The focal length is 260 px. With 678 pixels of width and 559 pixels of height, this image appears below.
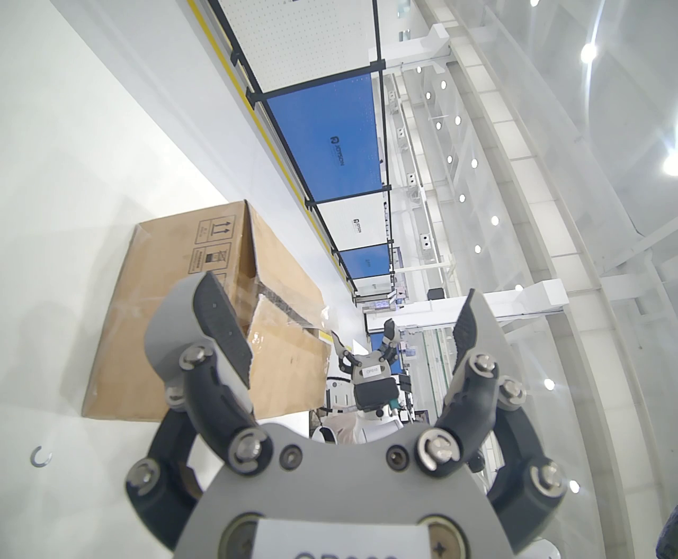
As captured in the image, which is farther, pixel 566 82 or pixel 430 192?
pixel 430 192

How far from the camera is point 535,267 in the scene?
483.5 centimetres

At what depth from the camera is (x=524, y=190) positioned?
4693mm

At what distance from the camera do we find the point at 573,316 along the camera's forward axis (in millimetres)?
4006

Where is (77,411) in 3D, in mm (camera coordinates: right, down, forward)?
(-269, 132, 232)

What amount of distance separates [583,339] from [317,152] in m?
4.899

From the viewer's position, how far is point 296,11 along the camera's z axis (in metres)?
1.592

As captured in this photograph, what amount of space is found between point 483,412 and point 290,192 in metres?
2.993

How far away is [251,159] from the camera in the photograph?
2035mm

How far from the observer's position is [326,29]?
169.3 centimetres

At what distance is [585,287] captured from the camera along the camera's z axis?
407.3 cm

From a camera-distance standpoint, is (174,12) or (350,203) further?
(350,203)

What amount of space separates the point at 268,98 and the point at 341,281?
340.1cm

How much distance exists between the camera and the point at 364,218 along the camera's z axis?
12.188 feet

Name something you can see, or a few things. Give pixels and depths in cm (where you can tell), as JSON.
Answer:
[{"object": "box", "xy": [150, 275], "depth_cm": 28.4}, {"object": "ring", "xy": [41, 456]}]

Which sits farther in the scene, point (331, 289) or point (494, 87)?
point (494, 87)

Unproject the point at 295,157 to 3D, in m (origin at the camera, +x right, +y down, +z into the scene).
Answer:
(-0.538, -1.307, 2.688)

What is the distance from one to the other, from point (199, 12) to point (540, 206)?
18.073 feet
